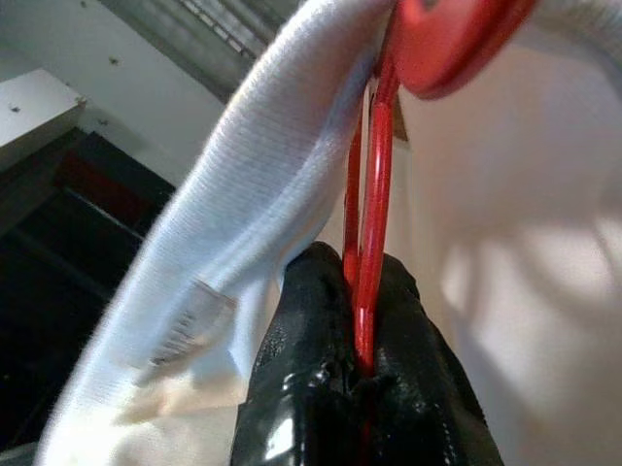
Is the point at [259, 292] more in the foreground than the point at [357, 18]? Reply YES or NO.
NO.
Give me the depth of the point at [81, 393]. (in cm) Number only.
11.4
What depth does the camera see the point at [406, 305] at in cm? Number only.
7.0
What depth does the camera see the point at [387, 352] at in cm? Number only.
6.2
